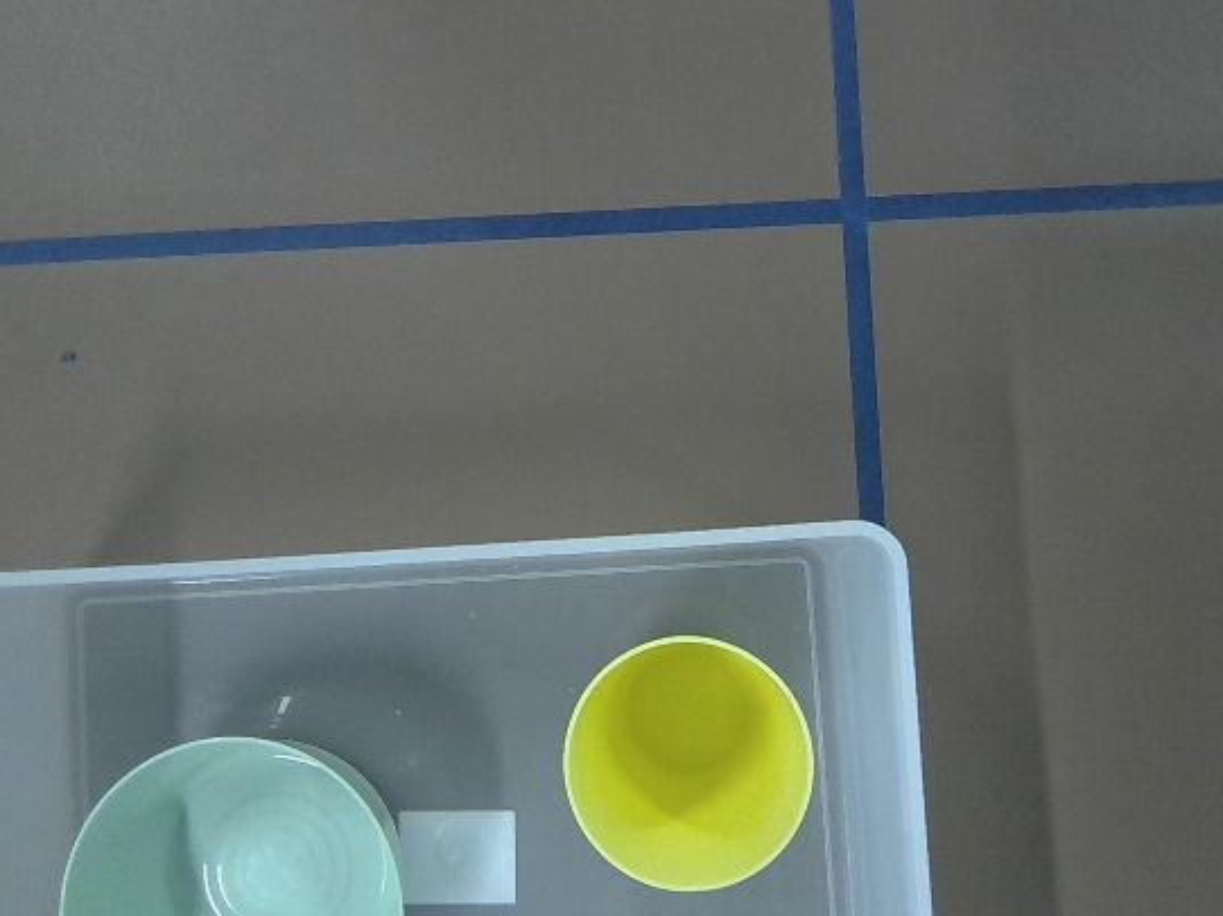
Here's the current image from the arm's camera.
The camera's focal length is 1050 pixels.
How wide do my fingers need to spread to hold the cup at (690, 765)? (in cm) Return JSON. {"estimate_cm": 8.2}
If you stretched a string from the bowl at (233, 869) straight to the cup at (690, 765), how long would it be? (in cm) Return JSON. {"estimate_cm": 18.2}
